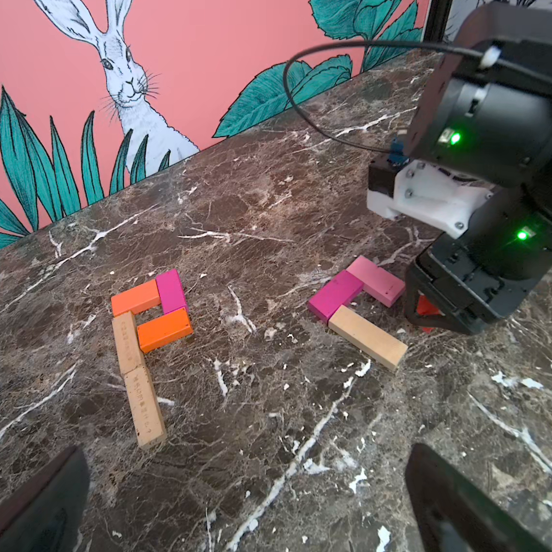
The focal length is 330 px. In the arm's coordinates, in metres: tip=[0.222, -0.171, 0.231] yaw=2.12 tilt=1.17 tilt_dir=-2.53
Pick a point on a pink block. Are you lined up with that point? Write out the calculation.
Pink block: at (343, 288)
Where the gripper would land, going straight down: (284, 530)
Offset right in the picture ≈ 0.085 m
Offset up in the picture ≈ 0.205 m
Picture right, in the arm's axes = (cos(yaw), sin(yaw)) = (cos(2.12), sin(2.12)) = (-0.522, 0.853)
Picture up, in the arm's axes = (-sin(yaw), cos(yaw)) = (-0.853, -0.522)
Move = offset right · picture right + offset up · picture up = 0.085 · (-0.522, 0.853) + 0.205 · (-0.853, -0.522) = (-0.219, -0.035) m
Goal = tip + move = (0.222, -0.171) + (-0.219, -0.035) = (0.003, -0.206) m
Length of the move = √((-0.219)² + (-0.035)²) = 0.222 m
Lined up (within 0.02 m)? 0.222 ≥ 0.02, so no
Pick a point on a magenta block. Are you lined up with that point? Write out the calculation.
Magenta block: at (169, 279)
Where the gripper would land, going straight down: (284, 530)
Offset right in the picture ≈ -0.125 m
Offset up in the picture ≈ 0.244 m
Picture right, in the arm's axes = (cos(yaw), sin(yaw)) = (cos(2.12), sin(2.12)) = (-0.522, 0.853)
Picture up, in the arm's axes = (-sin(yaw), cos(yaw)) = (-0.853, -0.522)
Move = offset right · picture right + offset up · picture up = -0.125 · (-0.522, 0.853) + 0.244 · (-0.853, -0.522) = (-0.143, -0.234) m
Goal = tip + move = (0.222, -0.171) + (-0.143, -0.234) = (0.079, -0.405) m
Length of the move = √((-0.143)² + (-0.234)²) = 0.274 m
Lined up (within 0.02 m)? 0.274 ≥ 0.02, so no
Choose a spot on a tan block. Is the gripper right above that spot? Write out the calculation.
Tan block: at (376, 342)
Where the gripper would land, going straight down: (284, 530)
Offset right in the picture ≈ 0.104 m
Offset up in the picture ≈ 0.139 m
Picture right, in the arm's axes = (cos(yaw), sin(yaw)) = (cos(2.12), sin(2.12)) = (-0.522, 0.853)
Picture up, in the arm's axes = (-sin(yaw), cos(yaw)) = (-0.853, -0.522)
Move = offset right · picture right + offset up · picture up = 0.104 · (-0.522, 0.853) + 0.139 · (-0.853, -0.522) = (-0.173, 0.016) m
Goal = tip + move = (0.222, -0.171) + (-0.173, 0.016) = (0.049, -0.155) m
Length of the move = √((-0.173)² + 0.016²) = 0.174 m
Lined up (within 0.02 m)? 0.174 ≥ 0.02, so no
